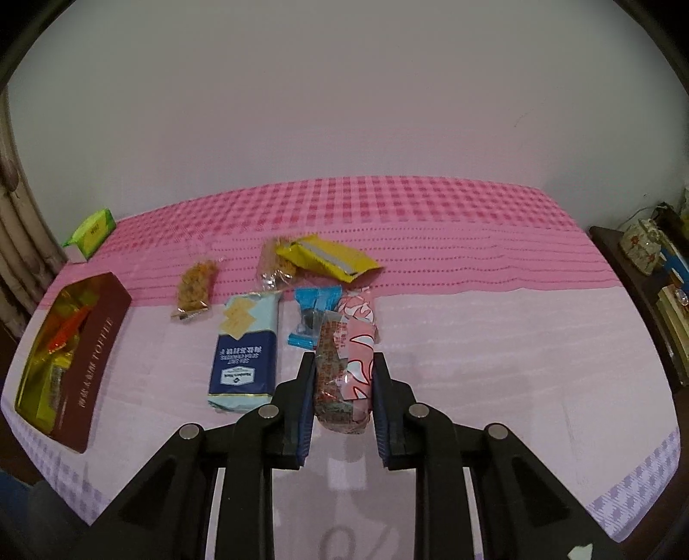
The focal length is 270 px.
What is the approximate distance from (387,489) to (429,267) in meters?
0.23

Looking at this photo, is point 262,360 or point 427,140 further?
point 427,140

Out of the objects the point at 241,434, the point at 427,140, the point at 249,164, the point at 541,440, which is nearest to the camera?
the point at 241,434

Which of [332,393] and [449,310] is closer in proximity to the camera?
[332,393]

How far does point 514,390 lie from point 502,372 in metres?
0.02

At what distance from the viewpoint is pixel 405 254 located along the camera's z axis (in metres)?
0.30

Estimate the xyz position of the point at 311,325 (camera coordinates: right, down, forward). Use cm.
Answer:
(-2.7, 2.8, 22.5)

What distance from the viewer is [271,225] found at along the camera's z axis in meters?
0.37

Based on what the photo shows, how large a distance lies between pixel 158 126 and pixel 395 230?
50.2 cm

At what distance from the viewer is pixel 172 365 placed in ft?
0.72

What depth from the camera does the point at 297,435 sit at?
70 mm

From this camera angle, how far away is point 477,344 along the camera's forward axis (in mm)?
216

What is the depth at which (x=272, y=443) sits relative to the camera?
2.68 inches

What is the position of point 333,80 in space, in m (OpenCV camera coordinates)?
(-0.015, -0.343, 0.330)

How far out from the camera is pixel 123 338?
0.805 feet

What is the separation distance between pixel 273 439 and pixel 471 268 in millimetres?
278

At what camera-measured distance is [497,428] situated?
6.3 centimetres

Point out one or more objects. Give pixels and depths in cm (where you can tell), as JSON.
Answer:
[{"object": "tin", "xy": [81, 353]}, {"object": "small box", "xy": [91, 231]}, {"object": "pink snack bar", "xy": [352, 366], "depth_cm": 10.4}, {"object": "cracker pack", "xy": [245, 348], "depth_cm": 21.3}]
